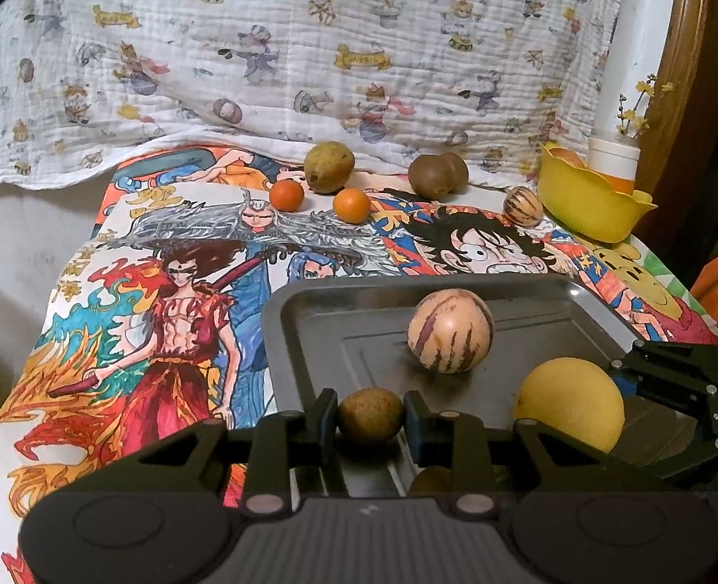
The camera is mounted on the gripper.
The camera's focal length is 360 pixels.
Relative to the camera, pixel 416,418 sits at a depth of 12 centimetres.
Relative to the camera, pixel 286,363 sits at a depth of 17 centimetres.
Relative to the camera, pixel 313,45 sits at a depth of 34 centimetres.
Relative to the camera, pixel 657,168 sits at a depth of 45 centimetres.
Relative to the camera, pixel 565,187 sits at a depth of 43 centimetres.
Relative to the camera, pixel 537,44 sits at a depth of 39 centimetres.
